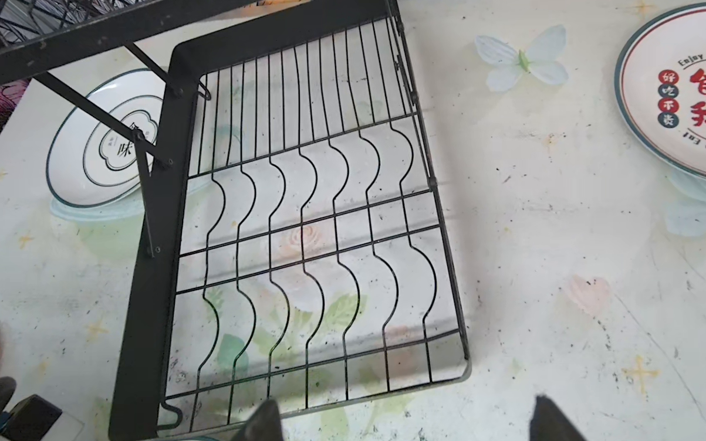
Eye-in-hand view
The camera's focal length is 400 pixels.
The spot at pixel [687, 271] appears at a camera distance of 11.8 inches.
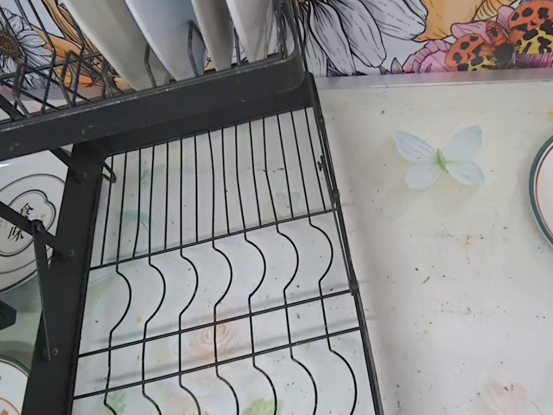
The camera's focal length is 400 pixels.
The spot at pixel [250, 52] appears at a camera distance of 8.6 inches.
